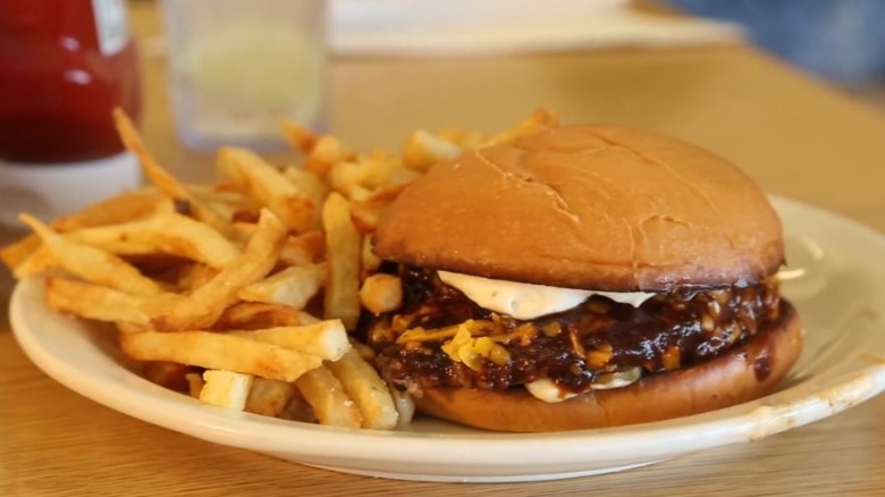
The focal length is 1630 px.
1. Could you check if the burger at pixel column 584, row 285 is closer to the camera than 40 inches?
yep
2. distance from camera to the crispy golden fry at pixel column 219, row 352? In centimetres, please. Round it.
44 centimetres
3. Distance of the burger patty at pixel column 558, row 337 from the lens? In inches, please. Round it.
17 inches
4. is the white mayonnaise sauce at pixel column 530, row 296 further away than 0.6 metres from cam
nope
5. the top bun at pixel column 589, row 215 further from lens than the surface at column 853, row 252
nope
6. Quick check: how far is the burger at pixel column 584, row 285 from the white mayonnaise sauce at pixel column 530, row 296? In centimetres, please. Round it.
2 centimetres
